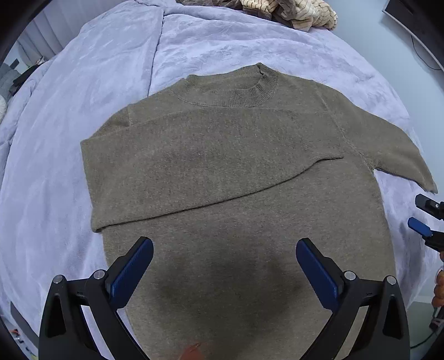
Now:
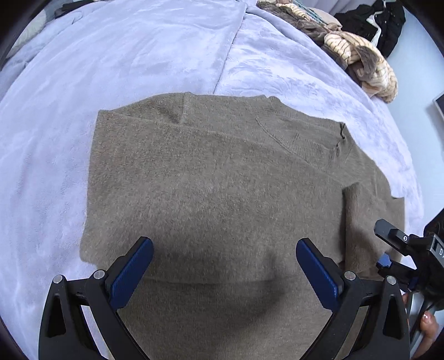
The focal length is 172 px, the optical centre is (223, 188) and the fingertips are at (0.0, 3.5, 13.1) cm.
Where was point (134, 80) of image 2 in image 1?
[95, 113]
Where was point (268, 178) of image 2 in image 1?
[190, 130]
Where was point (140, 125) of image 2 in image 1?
[106, 138]
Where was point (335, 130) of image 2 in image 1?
[252, 72]
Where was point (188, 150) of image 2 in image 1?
[137, 138]
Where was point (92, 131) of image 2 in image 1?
[81, 156]
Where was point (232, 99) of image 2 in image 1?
[159, 93]
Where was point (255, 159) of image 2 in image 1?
[179, 123]
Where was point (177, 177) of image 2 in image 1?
[135, 156]
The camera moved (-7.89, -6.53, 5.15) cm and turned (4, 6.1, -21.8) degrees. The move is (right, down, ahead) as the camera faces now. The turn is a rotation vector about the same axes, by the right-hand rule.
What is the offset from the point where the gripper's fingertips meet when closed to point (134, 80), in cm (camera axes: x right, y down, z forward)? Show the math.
Match in image 1: (95, 113)
Lens distortion: too large to triangulate
Estimated depth ≈ 16.6 cm
Right of the camera ≈ -11.5 cm
Down from the camera ≈ -14.0 cm
Offset = (right, down, depth) − fingertips = (-11.5, -14.0, 16.6) − (0.0, 3.5, 13.1) = (-11.5, -17.5, 3.5) cm
Would closing now pinch that exact spot? no
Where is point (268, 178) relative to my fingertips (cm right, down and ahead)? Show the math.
Match in image 1: (190, 130)
Lens distortion: small
Corrected for the turn = (190, 130) rotated by (-4, -6.1, 21.8) degrees = (194, 130)
Disparity in x = 194 − 268 = -74 px
Pixels from centre = 194 − 223 = -29 px
Depth = (focal length × move right − pixels from centre × move ahead) ÷ disparity = (172 × (-7.89) − (-29) × 5.15) ÷ (-74) = (-1357.08 − (-149.35)) ÷ (-74) = -1207.73 ÷ (-74) = 16.3 cm
Right of the camera = (x − centre x) × depth ÷ focal length = (268 − 223) × 16.3 ÷ 172 = 4.3 cm
Down from the camera = (y − centre y) × depth ÷ focal length = (178 − 188) × 16.3 ÷ 172 = -0.9 cm
Offset = (right, down, depth) − fingertips = (4.3, -0.9, 16.3) − (0.0, 3.5, 13.1) = (4.3, -4.4, 3.2) cm
Would closing now pinch that exact spot? no
